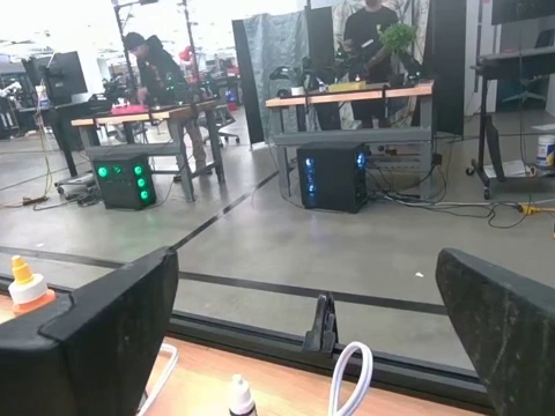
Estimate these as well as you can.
Estimate the distance from the camera to the point at (324, 34).

about 2.86 m

Between the point at (346, 324) and the point at (133, 298), which is nearer the lens?

the point at (133, 298)

Next: the point at (466, 127) or the point at (116, 309), which is closer to the camera?

the point at (116, 309)

how far is the point at (324, 34) from the point at (133, 298) in real life

about 3.11 m

How far does the point at (387, 288) sit from the point at (466, 127)?

about 3.57 m

Say the depth of the point at (238, 276).

about 2.04 m

What is the true 3D distance from the point at (116, 309) to the point at (346, 324)?

about 1.64 m

